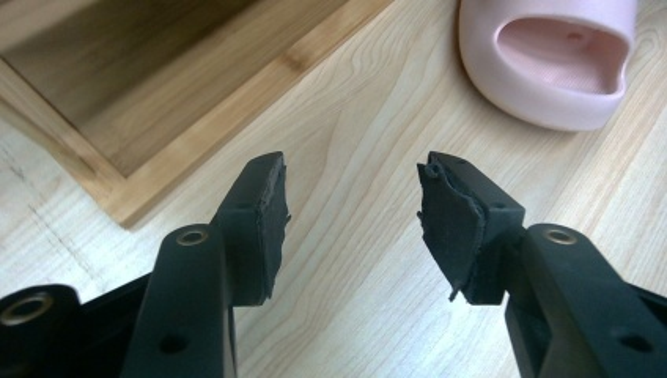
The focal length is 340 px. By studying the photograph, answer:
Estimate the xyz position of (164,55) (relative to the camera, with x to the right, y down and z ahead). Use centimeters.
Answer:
(-12.2, -9.6, 24.4)

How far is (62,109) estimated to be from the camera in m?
0.22

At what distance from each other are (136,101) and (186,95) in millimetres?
33

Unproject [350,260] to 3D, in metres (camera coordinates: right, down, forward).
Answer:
(0.010, 0.042, 0.202)

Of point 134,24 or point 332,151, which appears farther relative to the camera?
point 134,24

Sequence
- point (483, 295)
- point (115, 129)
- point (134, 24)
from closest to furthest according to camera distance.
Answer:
point (483, 295)
point (115, 129)
point (134, 24)

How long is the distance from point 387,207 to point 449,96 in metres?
0.10

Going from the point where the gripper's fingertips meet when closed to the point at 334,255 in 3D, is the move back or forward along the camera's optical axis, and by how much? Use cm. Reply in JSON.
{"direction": "forward", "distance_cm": 8.9}

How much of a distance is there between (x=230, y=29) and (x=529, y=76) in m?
0.21

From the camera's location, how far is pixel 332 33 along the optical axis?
0.26 meters

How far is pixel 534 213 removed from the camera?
0.723 ft

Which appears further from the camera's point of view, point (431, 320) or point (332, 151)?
point (332, 151)

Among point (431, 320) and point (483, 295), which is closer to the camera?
point (483, 295)

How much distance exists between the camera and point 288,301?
191mm

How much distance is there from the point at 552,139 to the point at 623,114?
67 mm

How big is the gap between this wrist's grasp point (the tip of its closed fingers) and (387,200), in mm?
107

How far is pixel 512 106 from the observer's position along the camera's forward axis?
231 millimetres

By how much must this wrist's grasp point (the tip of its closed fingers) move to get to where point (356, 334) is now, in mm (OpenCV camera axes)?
(3, 72, 73)

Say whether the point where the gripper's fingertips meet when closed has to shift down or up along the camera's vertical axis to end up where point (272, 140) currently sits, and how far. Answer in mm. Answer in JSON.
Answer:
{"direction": "up", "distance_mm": 40}

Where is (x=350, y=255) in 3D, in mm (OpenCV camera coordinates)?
(10, 40, 203)

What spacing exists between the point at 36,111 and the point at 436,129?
264mm

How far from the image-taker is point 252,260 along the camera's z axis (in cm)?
8.3

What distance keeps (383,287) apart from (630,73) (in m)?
0.27

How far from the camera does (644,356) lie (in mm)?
48

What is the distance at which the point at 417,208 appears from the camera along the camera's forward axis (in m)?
0.22

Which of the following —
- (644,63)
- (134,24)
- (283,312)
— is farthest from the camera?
(644,63)

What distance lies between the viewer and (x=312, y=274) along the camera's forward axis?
198 millimetres
